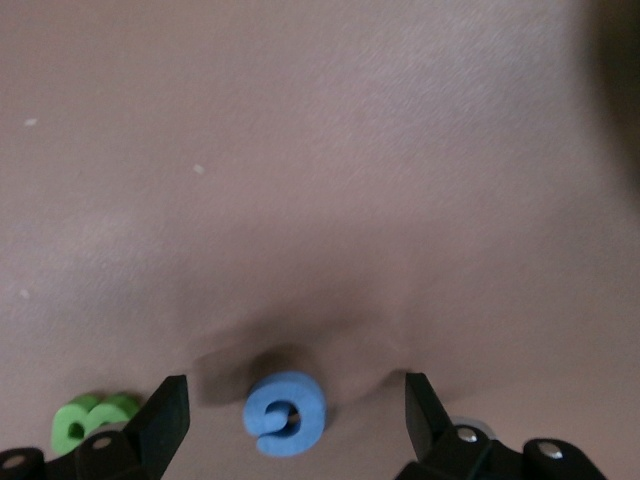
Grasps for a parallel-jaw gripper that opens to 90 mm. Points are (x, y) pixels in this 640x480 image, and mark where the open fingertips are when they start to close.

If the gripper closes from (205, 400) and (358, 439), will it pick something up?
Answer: Yes

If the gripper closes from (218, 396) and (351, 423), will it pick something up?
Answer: Yes

